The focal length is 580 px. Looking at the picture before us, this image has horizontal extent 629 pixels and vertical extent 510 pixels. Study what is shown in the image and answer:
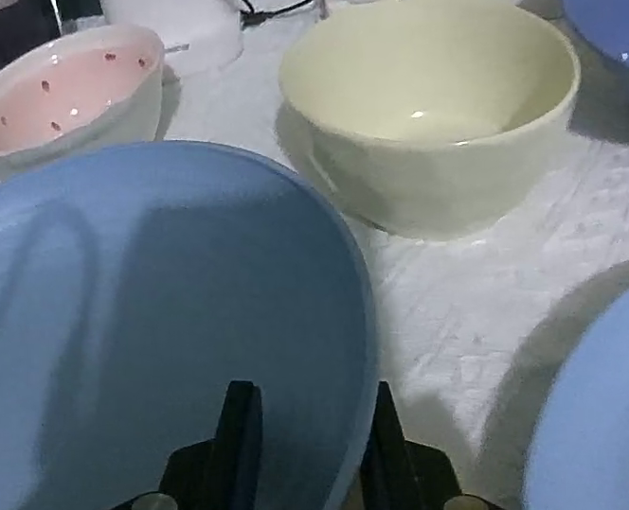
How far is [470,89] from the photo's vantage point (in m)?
0.267

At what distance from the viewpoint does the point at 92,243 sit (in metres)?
0.185

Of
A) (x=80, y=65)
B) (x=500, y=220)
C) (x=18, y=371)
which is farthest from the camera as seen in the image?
(x=80, y=65)

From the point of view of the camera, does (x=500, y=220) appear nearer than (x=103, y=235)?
No

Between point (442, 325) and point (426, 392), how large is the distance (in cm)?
2.8

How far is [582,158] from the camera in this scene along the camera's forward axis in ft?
0.843

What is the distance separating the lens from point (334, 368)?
0.131 meters

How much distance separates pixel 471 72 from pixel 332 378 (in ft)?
0.616

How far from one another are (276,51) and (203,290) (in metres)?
0.251

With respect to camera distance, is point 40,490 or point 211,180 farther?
point 211,180

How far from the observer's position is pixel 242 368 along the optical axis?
0.147m

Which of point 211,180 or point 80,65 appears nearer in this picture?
point 211,180

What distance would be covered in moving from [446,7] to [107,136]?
16.8 cm

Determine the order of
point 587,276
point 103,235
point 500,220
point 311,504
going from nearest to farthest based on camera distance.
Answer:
point 311,504
point 103,235
point 587,276
point 500,220

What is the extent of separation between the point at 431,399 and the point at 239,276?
80 mm

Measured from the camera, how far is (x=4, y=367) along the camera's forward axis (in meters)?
0.166

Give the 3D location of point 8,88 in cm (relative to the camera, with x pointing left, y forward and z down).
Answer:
(18.0, 30.1, -9.8)

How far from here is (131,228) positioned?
182mm

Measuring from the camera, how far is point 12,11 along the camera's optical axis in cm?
36.5

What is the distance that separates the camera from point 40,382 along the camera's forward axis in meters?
0.161

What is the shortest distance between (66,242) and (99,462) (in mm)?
80

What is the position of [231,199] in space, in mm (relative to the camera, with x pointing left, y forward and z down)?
(24, 168, -16)

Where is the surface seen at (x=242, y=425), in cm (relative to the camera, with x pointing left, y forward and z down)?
(1.3, 10.0, 3.0)
